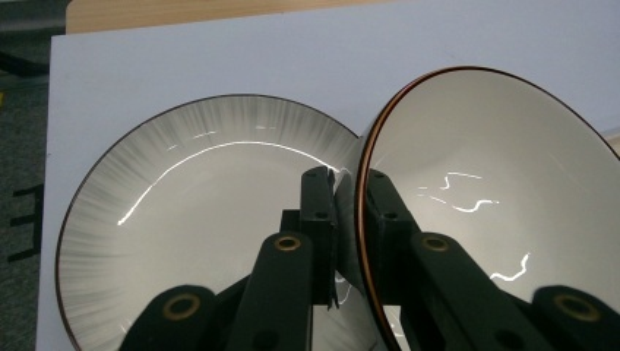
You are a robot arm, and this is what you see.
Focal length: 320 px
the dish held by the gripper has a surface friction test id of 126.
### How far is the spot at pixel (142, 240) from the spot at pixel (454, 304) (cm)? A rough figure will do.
About 18 cm.

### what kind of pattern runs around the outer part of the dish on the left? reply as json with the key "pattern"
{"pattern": "grey radiating streaks"}

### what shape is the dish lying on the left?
it's round.

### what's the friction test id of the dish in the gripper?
its friction test id is 126.

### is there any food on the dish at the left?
no, there's no food on it.

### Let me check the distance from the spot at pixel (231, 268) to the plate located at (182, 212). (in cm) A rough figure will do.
5 cm

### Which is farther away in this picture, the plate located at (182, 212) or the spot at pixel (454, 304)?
The plate located at (182, 212) lies farther out.

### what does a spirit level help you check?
it helps you check whether a surface is level or upright.

